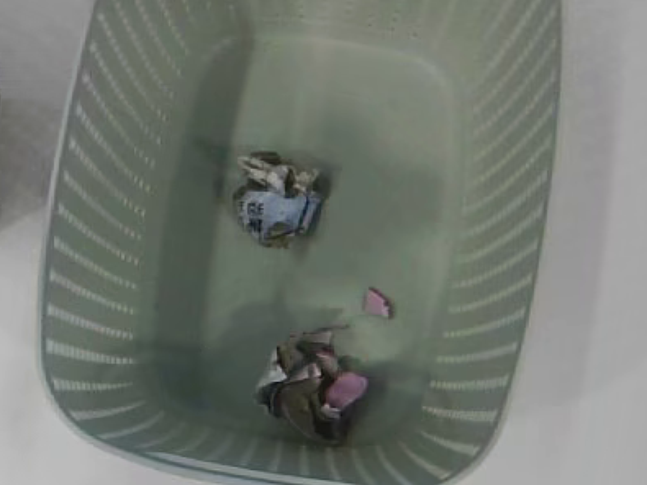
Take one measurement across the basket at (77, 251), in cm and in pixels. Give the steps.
True size: about 15.7 cm
Edges: (50, 202), (541, 251)
Apparent size = sqrt((541 - 50)^2 + (251 - 202)^2) = 493 px
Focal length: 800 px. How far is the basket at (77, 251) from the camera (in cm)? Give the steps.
Distance from the camera = focal length * true size / apparent size = 800 * 15.7 / 493 = 25.5 cm
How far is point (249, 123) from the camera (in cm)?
35.2
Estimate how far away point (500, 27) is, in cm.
30.9
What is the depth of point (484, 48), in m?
0.326
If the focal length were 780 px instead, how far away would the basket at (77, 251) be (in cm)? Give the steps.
Distance from the camera = focal length * true size / apparent size = 780 * 15.7 / 493 = 24.8 cm
